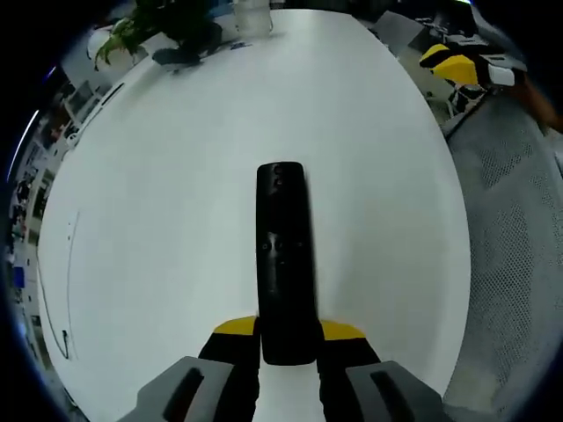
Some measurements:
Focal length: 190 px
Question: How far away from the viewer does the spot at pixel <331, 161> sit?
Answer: 0.162 m

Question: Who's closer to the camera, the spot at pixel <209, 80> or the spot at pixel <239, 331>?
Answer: the spot at pixel <239, 331>

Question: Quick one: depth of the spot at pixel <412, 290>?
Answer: 0.128 m

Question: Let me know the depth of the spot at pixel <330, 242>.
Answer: 0.142 m

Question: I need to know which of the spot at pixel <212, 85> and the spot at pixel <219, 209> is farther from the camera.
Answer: the spot at pixel <212, 85>

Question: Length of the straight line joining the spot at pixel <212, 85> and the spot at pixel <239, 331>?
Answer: 0.315 m

